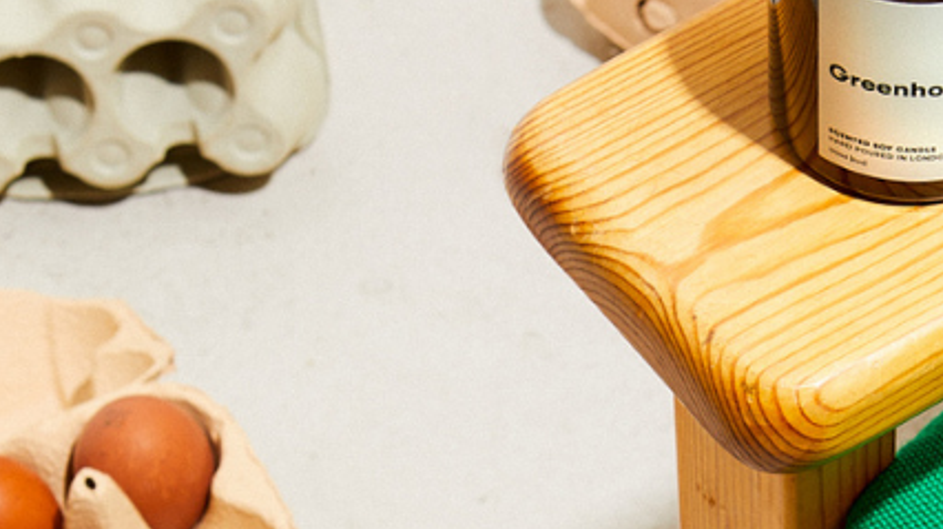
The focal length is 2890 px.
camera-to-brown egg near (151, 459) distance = 101.7 centimetres
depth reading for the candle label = 63.7 centimetres
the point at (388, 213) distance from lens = 130.9 centimetres
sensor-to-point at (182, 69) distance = 128.8 centimetres
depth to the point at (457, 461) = 122.5 centimetres
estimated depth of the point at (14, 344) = 109.8 centimetres
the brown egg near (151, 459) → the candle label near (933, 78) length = 46.4 centimetres
